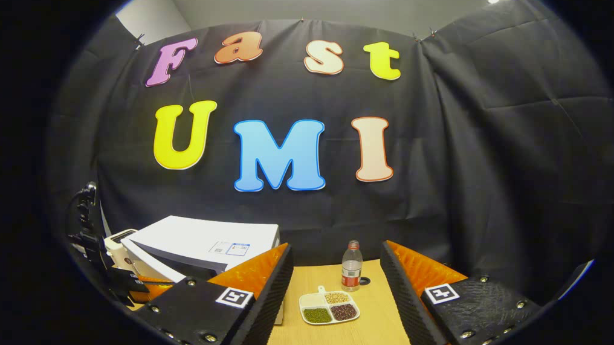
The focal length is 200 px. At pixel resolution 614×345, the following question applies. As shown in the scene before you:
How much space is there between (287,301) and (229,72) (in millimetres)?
926

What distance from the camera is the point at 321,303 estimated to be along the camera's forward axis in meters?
0.424

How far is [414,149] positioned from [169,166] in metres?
1.004

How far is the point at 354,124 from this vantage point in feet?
2.285

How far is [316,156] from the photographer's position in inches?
27.22

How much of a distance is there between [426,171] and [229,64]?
96.0 cm

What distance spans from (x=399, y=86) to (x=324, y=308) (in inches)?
39.05

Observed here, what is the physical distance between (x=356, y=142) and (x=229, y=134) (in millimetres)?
475

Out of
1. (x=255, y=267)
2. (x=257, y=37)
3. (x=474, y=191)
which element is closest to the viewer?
(x=255, y=267)

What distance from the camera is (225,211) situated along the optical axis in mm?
659

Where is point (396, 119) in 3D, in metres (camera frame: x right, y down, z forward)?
(0.374, -0.255, 0.720)

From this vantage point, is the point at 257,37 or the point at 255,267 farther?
the point at 257,37

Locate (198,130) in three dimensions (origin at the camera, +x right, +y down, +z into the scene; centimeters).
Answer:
(-41.7, -17.0, 63.3)

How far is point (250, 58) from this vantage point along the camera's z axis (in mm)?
638

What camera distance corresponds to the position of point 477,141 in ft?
1.641

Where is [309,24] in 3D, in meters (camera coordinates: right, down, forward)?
(-0.025, -0.805, 0.668)

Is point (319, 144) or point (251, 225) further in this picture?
point (319, 144)

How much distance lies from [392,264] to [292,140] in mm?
617

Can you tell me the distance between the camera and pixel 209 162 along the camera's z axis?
0.649 m

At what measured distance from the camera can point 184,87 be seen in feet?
2.021

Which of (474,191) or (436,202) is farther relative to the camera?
(436,202)

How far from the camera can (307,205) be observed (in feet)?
2.258

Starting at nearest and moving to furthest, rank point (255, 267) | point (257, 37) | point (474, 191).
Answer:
point (255, 267), point (474, 191), point (257, 37)
